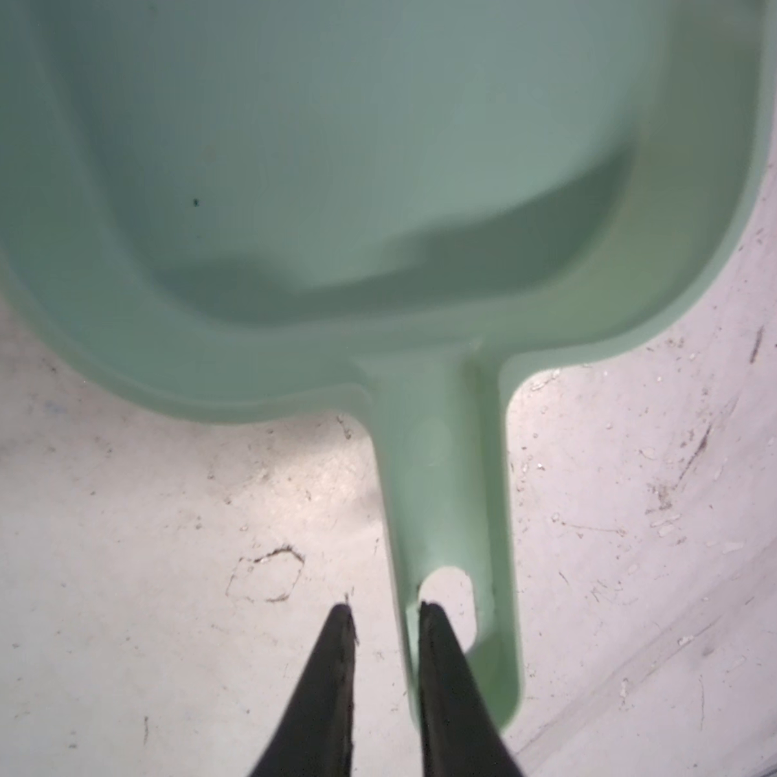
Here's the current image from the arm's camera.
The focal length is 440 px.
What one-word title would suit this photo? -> Dustpan
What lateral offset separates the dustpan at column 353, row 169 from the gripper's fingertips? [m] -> The left-right offset of the dustpan at column 353, row 169 with respect to the end effector is 0.007 m left.
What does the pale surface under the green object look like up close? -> It is whitish and scuffed, with dark specks, scratches and bits of debris scattered over it.
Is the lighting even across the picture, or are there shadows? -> The lighting is uneven, with a soft shadow inside the green pan and a brighter patch on the surface near the handle.
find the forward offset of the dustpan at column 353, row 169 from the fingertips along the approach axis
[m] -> Looking down the gripper's axis, the fingertips are behind the dustpan at column 353, row 169 by 0.046 m.
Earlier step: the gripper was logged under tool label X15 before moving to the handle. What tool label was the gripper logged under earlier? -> Tool label X15
